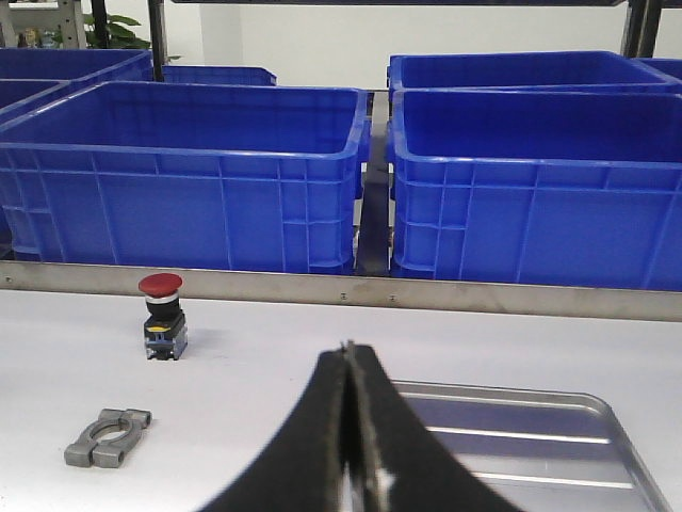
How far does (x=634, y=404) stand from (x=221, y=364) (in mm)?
361

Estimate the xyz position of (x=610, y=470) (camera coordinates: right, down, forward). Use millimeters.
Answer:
(189, 158, 368)

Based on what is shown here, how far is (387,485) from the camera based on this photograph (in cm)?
6.6

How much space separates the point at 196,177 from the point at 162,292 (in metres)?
0.146

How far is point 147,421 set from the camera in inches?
16.08

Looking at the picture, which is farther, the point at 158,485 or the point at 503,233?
the point at 503,233

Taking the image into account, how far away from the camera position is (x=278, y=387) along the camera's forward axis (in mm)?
458

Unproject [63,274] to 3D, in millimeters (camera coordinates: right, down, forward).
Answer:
(-326, 37, 630)

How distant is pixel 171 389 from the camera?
45.3cm

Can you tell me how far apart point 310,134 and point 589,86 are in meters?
0.421

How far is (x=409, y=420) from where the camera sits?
0.083 m

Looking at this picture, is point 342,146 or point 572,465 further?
point 342,146

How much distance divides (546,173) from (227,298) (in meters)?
0.375

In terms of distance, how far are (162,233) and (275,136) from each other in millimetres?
307

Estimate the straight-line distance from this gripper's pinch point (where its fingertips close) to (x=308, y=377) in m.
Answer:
0.368

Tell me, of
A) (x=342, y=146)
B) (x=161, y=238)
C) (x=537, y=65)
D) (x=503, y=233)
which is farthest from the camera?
(x=537, y=65)

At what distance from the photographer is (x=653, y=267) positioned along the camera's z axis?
559mm

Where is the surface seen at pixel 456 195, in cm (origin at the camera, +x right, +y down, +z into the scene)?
(12.3, -5.0, 54.3)

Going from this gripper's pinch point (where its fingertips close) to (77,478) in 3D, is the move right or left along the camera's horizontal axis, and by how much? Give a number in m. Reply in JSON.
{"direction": "left", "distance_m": 0.181}

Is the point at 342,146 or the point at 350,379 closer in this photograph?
the point at 350,379

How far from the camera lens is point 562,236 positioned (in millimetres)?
555

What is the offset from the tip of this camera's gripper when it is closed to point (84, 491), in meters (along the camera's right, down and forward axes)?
(-0.170, 0.131, 0.234)

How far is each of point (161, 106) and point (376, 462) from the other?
2.823 ft

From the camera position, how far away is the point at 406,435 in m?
0.078

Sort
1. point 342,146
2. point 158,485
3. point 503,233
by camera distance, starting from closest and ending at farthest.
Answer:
point 158,485 → point 503,233 → point 342,146

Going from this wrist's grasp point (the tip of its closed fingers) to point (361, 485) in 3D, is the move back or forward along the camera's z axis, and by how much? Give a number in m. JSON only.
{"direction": "back", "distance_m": 0.034}

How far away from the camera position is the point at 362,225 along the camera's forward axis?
0.702 metres
